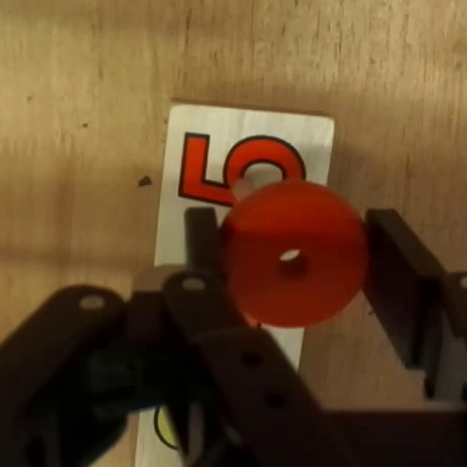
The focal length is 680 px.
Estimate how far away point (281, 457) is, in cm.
7.6
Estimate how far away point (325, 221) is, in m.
0.160
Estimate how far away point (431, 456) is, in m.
0.087
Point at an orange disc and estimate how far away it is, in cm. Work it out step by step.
Position in the image: (293, 233)
Edge pixels: (281, 180), (308, 325)
Span in pixels = √((308 - 281)² + (325 - 180)²) = 147 px
Actual span ≈ 3.5 cm
Depth = focal length × actual span / span in pixels = 680 × 3.5 / 147 = 16.2 cm
